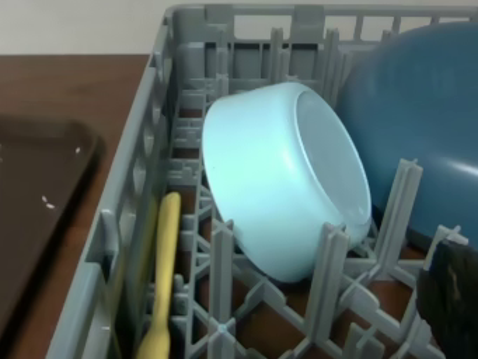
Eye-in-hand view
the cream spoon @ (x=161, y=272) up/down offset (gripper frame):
125 mm down
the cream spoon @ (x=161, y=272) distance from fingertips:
185 mm
